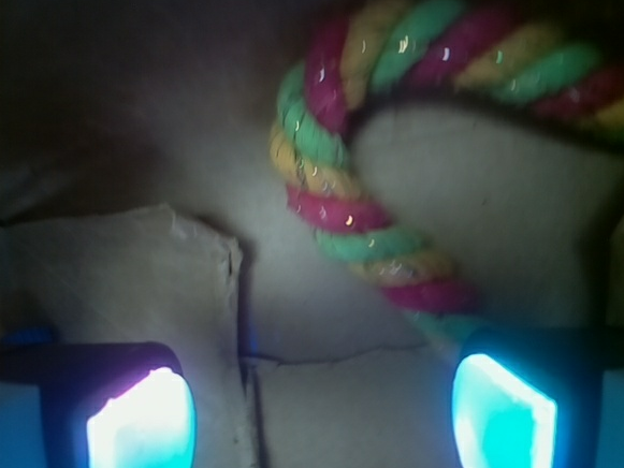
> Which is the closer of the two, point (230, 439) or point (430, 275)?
Point (430, 275)
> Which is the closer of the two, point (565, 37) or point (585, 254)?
Point (565, 37)
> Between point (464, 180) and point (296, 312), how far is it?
62 mm
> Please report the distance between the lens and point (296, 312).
110 mm
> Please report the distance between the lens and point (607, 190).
92 mm
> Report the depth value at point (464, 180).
99 mm
